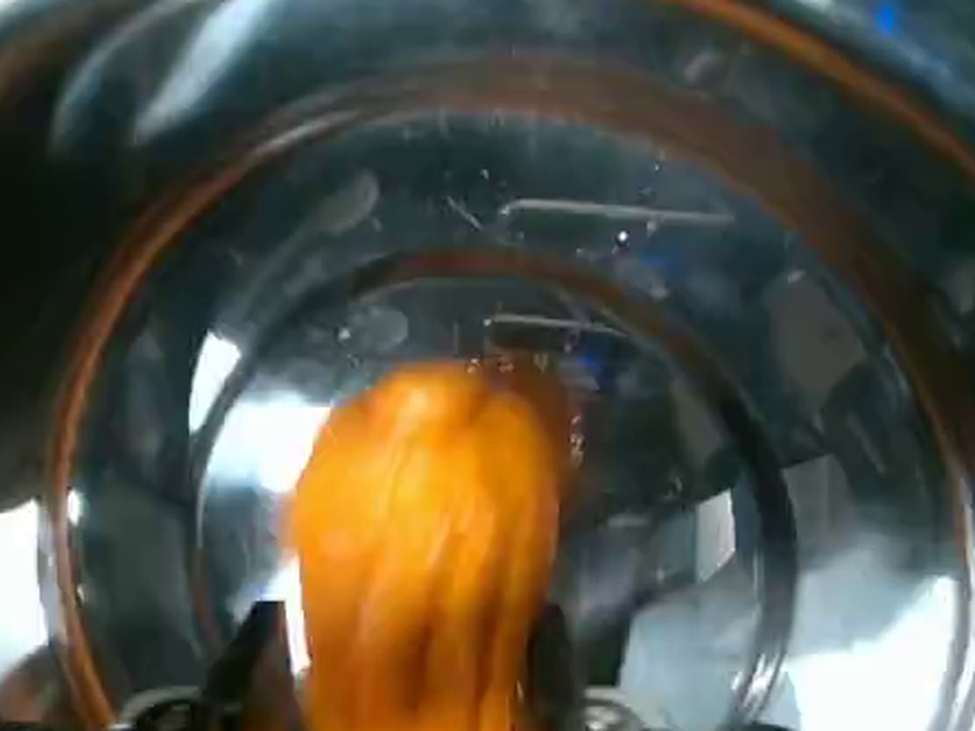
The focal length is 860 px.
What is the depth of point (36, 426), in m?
0.198
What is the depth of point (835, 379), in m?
0.189
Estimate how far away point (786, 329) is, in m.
0.191
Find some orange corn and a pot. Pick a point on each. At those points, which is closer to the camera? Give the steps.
Orange corn: at (410, 536), depth ≈ 12.9 cm
Pot: at (806, 142), depth ≈ 17.3 cm
Comparison: 12.9 < 17.3
Closer to the camera: orange corn
